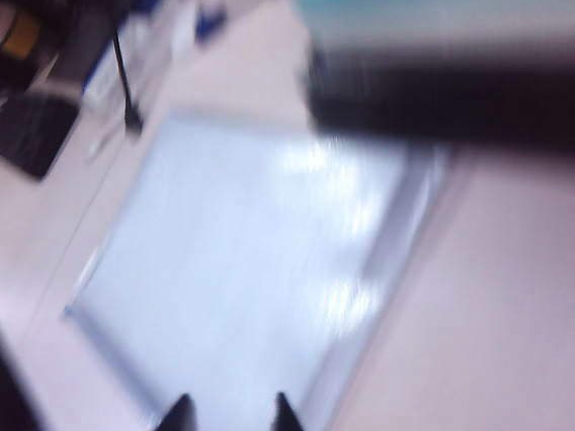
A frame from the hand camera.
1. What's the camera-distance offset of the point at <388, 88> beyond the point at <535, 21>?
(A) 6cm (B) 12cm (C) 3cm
(A) 6cm
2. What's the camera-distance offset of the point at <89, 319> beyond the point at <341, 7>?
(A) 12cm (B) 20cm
(B) 20cm
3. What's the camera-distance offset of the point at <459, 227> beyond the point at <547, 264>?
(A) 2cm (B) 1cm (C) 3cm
(C) 3cm
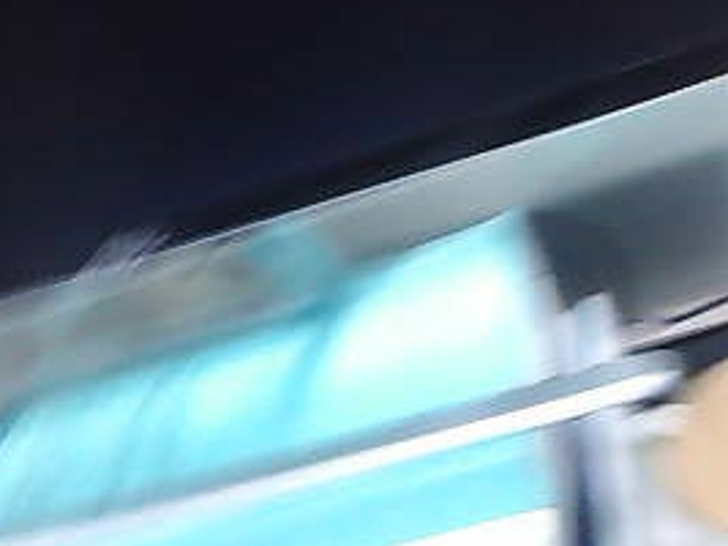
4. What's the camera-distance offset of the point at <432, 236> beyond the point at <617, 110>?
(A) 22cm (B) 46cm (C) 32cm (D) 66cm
(A) 22cm
